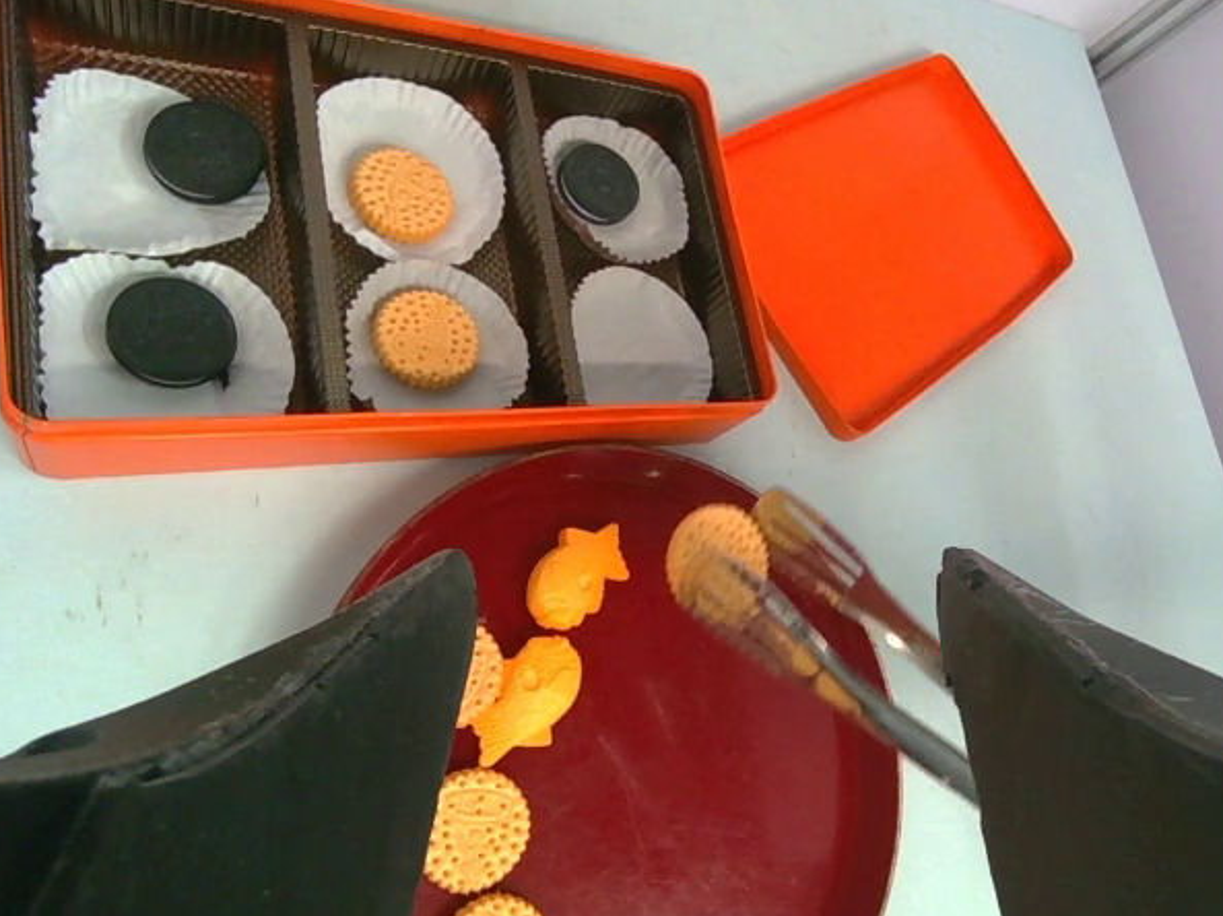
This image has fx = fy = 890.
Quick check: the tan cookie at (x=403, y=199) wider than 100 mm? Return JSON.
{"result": false}
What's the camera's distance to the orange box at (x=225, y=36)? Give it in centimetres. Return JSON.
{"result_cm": 39.1}
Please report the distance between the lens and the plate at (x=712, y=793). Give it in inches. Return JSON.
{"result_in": 17.1}
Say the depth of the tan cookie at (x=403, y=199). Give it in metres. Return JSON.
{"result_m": 0.424}
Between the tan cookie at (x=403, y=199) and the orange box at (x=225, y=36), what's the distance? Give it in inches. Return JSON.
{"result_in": 3.9}
